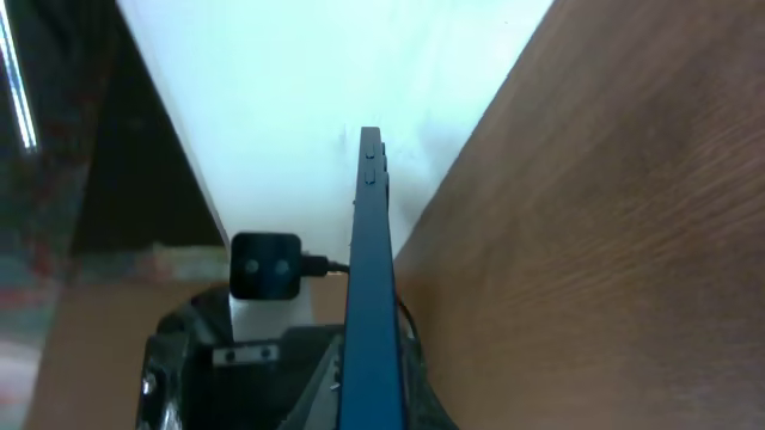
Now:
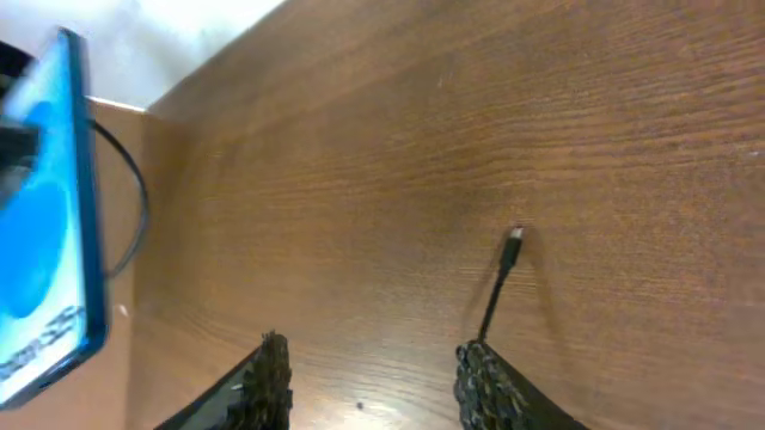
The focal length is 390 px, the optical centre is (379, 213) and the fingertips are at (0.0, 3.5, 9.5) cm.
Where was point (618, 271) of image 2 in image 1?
out of view
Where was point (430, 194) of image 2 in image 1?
[697, 255]
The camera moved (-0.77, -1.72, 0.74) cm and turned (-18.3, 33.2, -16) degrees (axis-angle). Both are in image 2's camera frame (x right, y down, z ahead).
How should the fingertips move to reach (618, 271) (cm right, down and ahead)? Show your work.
Same point in image 1: out of view, so can't triangulate
Estimated depth: about 20.1 cm
Right of the camera: about 12.5 cm
Down from the camera: about 3.0 cm
From the fingertips = (right, down, depth) - fingertips = (12.5, 3.0, 20.1) - (0.0, 3.5, 9.5) = (12.5, -0.5, 10.6) cm
Would closing now pinch that exact spot? no
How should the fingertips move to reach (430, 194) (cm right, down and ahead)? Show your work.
Same point in image 1: (697, 255)
Lens distortion: small
With the camera's turn undone = (697, 255) rotated by (18.3, -33.2, 16) degrees = (418, 172)
Parallax in y = 172 - 194 = -22 px
Pixels from centre = 172 - 213 = -41 px
Depth = (focal length * move down - pixels from centre * move ahead) / parallax = (390 * (-1.72) - (-41) * 0.74) / (-22) = (-670.8 - (-30.34)) / (-22) = -640.46 / (-22) = 29.1 cm
Right of the camera = (x - centre x) * depth / focal length = (430 - 379) * 29.1 / 390 = 3.8 cm
Down from the camera = (y - centre y) * depth / focal length = (194 - 213) * 29.1 / 390 = -1.4 cm
From the fingertips = (right, down, depth) - fingertips = (3.8, -1.4, 29.1) - (0.0, 3.5, 9.5) = (3.8, -4.9, 19.6) cm
Would closing now pinch that exact spot? no
